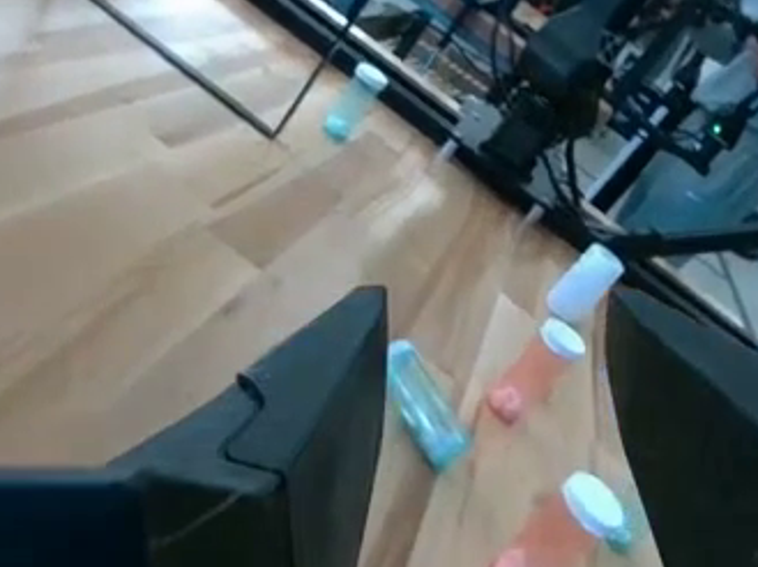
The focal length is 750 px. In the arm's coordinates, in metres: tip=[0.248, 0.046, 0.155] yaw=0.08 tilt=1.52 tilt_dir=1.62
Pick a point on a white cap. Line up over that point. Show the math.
White cap: pixel (593, 503)
Going straight down, the gripper lands: below the image
Gap right in the image ≈ 0.140 m
Gap up in the image ≈ 0.135 m
Image right, in the arm's axes = (cos(yaw), sin(yaw)) = (cos(0.08), sin(0.08)) = (0.997, 0.080)
Image up, in the arm's axes = (-sin(yaw), cos(yaw)) = (-0.080, 0.997)
Move = gap right × image right + gap up × image up = 0.140 × (0.997, 0.080) + 0.135 × (-0.080, 0.997) = (0.129, 0.146) m
New position = tip + move = (0.248, 0.046) + (0.129, 0.146) = (0.377, 0.192) m
Distance to move = √(0.129² + 0.146²) = 0.195 m
Lined up already (within 0.02 m)? 0.195 ≥ 0.02, so no
